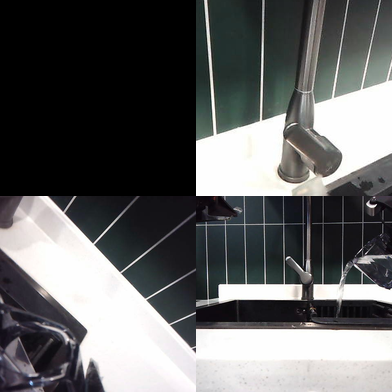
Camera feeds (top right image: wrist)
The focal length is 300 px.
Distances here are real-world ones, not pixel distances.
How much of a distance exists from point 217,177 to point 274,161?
0.091m

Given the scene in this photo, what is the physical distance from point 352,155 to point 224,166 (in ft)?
0.686

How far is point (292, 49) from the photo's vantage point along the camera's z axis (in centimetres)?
44.3

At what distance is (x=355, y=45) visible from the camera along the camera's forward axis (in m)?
0.528

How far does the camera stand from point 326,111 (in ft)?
1.754

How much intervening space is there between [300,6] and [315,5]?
3.90 inches

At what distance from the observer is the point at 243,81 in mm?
414

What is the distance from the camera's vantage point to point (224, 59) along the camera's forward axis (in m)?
0.380

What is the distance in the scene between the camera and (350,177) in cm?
44.8

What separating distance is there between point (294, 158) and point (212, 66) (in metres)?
0.165

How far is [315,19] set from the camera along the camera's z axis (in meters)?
0.333

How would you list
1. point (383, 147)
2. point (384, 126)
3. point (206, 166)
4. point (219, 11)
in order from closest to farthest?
point (219, 11) → point (206, 166) → point (383, 147) → point (384, 126)

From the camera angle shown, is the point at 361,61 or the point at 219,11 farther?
the point at 361,61

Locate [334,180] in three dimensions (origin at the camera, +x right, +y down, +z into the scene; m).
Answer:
(0.060, 0.122, 0.445)

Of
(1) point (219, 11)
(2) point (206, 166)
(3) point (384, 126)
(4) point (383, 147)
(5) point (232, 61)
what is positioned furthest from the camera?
(3) point (384, 126)

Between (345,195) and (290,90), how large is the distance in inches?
6.94

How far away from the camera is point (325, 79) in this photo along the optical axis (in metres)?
0.519

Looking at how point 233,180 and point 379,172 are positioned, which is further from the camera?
point 379,172

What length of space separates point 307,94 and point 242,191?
0.534 feet

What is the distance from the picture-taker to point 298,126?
31.1cm

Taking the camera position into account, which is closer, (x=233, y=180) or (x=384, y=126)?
(x=233, y=180)

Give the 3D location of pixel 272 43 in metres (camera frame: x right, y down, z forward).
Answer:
(-0.029, -0.076, 0.416)

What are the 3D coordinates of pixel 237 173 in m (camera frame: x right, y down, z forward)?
(-0.083, 0.112, 0.434)
